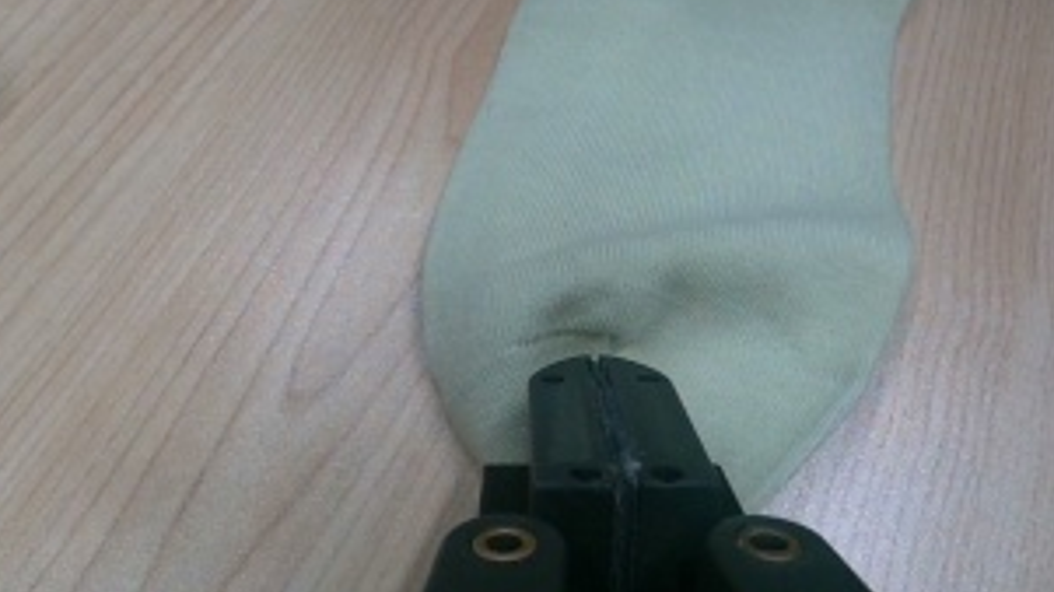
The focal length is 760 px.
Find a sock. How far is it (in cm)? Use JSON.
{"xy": [667, 232], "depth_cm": 11.6}
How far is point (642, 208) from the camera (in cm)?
12.2
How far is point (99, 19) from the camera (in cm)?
15.5
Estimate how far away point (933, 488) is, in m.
0.116
